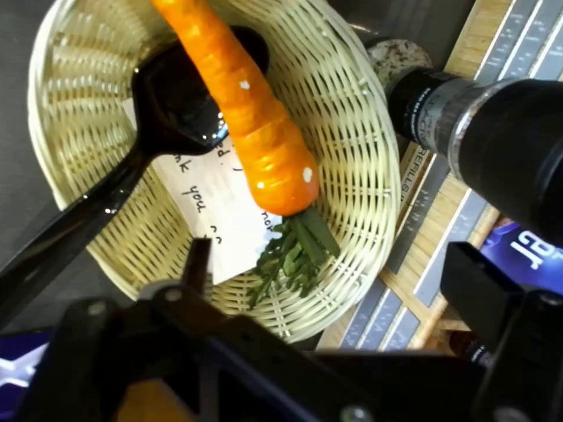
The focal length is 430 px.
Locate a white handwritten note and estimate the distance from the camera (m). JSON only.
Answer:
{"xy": [210, 211], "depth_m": 0.268}

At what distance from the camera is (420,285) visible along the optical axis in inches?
10.97

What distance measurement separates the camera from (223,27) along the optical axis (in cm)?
18.8

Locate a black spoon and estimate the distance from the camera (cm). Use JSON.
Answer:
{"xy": [81, 220], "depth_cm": 19.1}

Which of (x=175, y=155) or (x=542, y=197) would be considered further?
(x=175, y=155)

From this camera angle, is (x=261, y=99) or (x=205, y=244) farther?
(x=261, y=99)

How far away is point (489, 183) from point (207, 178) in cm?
15.2

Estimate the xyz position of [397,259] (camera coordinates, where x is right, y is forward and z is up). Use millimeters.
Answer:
(78, 299, -33)

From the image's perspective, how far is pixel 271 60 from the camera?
8.83 inches

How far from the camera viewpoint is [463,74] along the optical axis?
10.20 inches

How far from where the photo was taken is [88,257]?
0.883ft

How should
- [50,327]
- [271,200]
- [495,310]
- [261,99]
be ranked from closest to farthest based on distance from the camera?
1. [495,310]
2. [261,99]
3. [271,200]
4. [50,327]

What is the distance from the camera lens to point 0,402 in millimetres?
221

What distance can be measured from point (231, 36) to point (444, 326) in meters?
0.21

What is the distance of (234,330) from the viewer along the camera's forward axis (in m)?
0.09

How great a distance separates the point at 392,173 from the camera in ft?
0.81

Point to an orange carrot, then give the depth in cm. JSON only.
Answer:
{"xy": [256, 123], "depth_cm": 20.5}

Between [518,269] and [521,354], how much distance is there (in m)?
0.16

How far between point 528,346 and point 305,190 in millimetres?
148

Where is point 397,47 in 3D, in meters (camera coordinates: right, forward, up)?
(0.067, 0.255, 0.095)
